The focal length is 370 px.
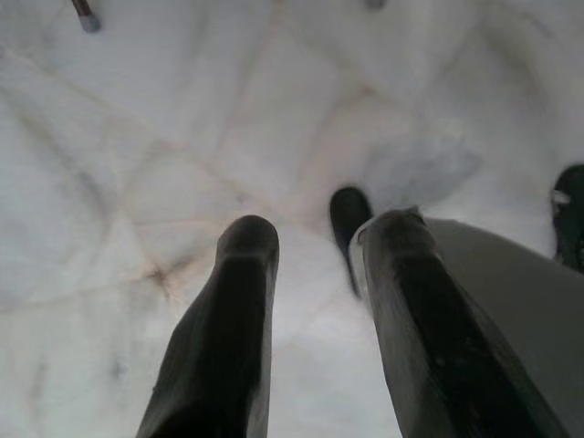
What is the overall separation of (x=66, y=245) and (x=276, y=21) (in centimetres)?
50.6

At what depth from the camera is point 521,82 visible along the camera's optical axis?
0.542 metres

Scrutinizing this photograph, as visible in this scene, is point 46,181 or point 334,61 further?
point 46,181

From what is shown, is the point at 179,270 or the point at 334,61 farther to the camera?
the point at 179,270

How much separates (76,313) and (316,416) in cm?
45.5

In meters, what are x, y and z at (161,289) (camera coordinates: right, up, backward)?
(-0.227, -0.122, -0.629)

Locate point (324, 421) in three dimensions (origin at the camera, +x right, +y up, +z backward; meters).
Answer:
(0.050, -0.351, -0.638)

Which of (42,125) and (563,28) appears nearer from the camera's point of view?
(563,28)

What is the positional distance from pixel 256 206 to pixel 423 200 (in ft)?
0.856

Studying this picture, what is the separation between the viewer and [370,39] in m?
0.551

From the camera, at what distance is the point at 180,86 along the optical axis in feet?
1.912

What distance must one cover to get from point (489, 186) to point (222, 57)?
45.3 cm

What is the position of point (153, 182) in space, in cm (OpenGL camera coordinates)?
(-23.0, 5.7, -60.4)

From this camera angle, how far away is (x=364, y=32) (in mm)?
551

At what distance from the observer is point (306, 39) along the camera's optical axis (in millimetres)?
558

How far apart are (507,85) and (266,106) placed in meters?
0.357

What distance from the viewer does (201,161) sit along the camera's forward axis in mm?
593

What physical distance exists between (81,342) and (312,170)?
50.8 cm

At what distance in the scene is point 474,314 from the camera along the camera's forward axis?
0.066 metres

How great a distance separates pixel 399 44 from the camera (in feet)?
1.802

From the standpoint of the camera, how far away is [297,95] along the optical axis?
22.38 inches
